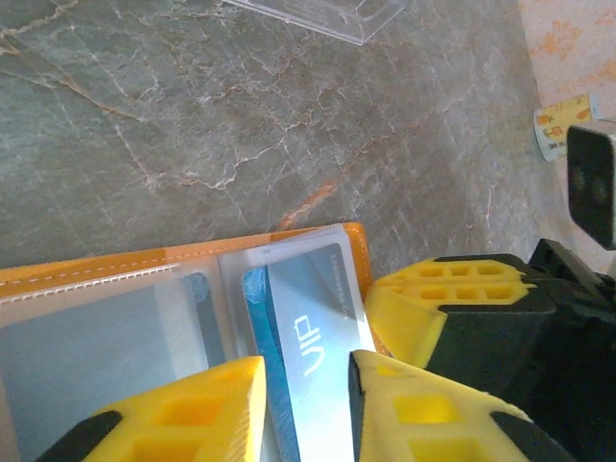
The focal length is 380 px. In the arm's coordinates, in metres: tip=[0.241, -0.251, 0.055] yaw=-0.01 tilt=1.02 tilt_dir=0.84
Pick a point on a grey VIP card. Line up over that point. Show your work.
Grey VIP card: at (313, 318)
Spot straight below the gripper: (212, 362)
Error right in the image ≈ 0.036 m
Error up in the image ≈ 0.013 m
Image right, in the arm's axes = (cos(yaw), sin(yaw)) = (cos(-0.01), sin(-0.01)) = (1.000, -0.010)
Image up, in the arm's axes = (-sin(yaw), cos(yaw)) = (0.010, 1.000)
Move = error right · image right + error up · image up = 0.036 · (1.000, -0.010) + 0.013 · (0.010, 1.000) = (0.036, 0.013) m
Goal = tip + move = (0.241, -0.251) + (0.036, 0.013) = (0.277, -0.238) m
Distance to move = √(0.036² + 0.013²) = 0.038 m
Lined up before the move (within 0.02 m)? 0.038 ≥ 0.02, so no
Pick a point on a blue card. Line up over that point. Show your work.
Blue card: at (255, 308)
Spot straight below the gripper: (212, 362)
Error right in the image ≈ 0.014 m
Error up in the image ≈ 0.017 m
Image right, in the arm's axes = (cos(yaw), sin(yaw)) = (cos(-0.01), sin(-0.01)) = (1.000, -0.010)
Image up, in the arm's axes = (-sin(yaw), cos(yaw)) = (0.010, 1.000)
Move = error right · image right + error up · image up = 0.014 · (1.000, -0.010) + 0.017 · (0.010, 1.000) = (0.014, 0.017) m
Goal = tip + move = (0.241, -0.251) + (0.014, 0.017) = (0.255, -0.234) m
Distance to move = √(0.014² + 0.017²) = 0.022 m
Lined up before the move (within 0.02 m)? 0.022 ≥ 0.02, so no
